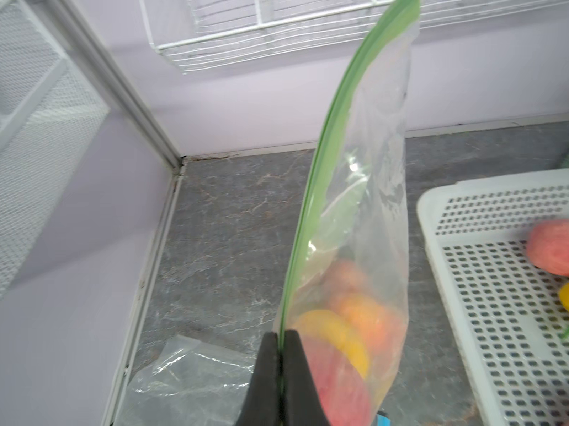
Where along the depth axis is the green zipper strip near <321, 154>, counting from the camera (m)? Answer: 0.09
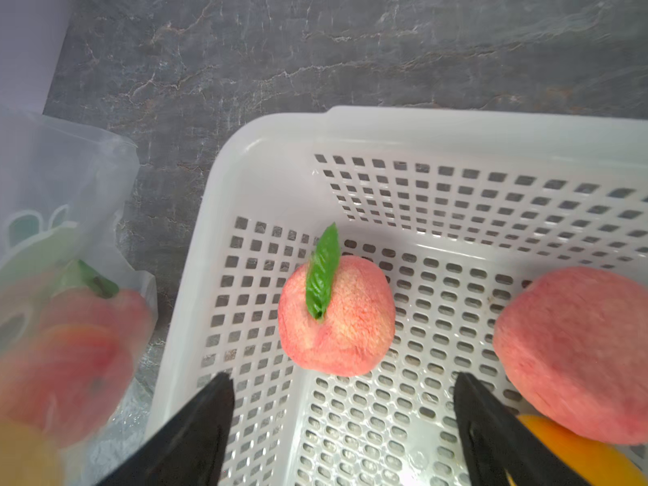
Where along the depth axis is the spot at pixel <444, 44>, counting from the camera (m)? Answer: 0.21
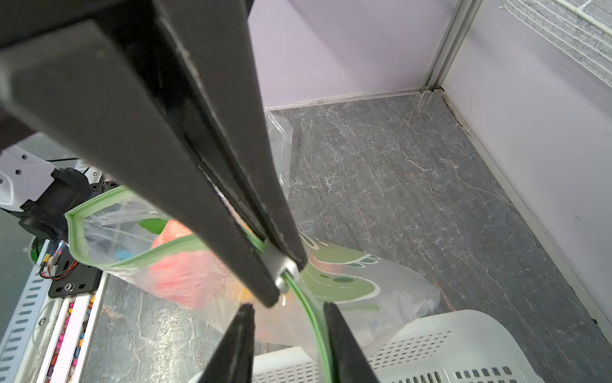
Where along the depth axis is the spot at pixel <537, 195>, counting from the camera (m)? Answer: 0.49
